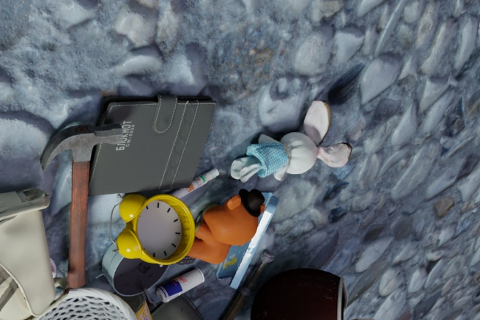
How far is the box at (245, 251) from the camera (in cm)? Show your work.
Edge pixels: (276, 196), (229, 286)
Actual size across the line of sight ≈ 20.1 cm
Size in pixels = √((276 − 229)² + (286 − 196)²) = 102 px
Focal length ≈ 670 px
Distance = focal length × actual size / size in pixels = 670 × 20.1 / 102 = 132.0 cm
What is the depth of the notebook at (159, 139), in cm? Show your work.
Edge pixels: (93, 149), (204, 148)
Actual size across the line of sight ≈ 17.1 cm
Size in pixels = √((204 − 93)² + (149 − 148)²) = 111 px
Distance = focal length × actual size / size in pixels = 670 × 17.1 / 111 = 103.2 cm
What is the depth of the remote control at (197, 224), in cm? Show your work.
Edge pixels: (203, 211), (180, 264)
Actual size across the line of sight ≈ 10.9 cm
Size in pixels = √((203 − 180)² + (264 − 211)²) = 58 px
Distance = focal length × actual size / size in pixels = 670 × 10.9 / 58 = 125.9 cm
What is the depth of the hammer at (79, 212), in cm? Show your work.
Edge pixels: (111, 124), (70, 288)
Actual size across the line of sight ≈ 25.5 cm
Size in pixels = √((111 − 70)² + (288 − 124)²) = 169 px
Distance = focal length × actual size / size in pixels = 670 × 25.5 / 169 = 101.1 cm
